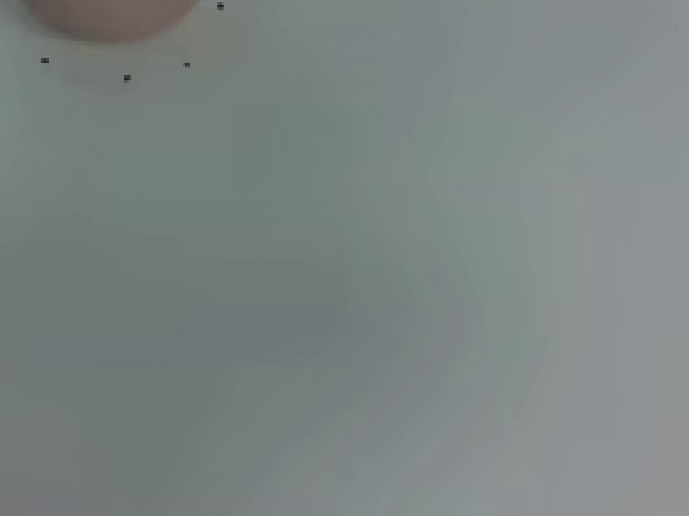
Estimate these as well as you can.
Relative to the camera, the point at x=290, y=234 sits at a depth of 463 mm.
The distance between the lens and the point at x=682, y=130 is 508 mm.
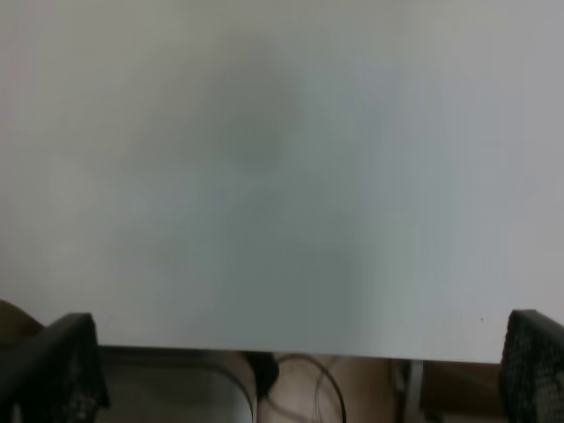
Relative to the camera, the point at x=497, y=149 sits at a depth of 293 mm.
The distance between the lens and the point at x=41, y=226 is 298 mm.
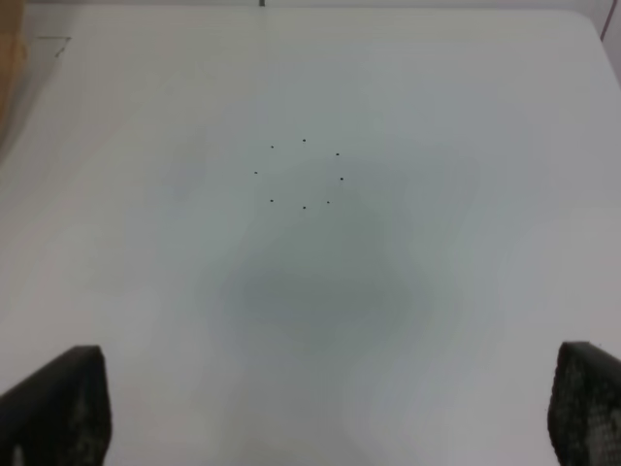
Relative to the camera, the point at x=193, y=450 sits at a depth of 369 mm.
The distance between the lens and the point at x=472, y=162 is 542 mm.
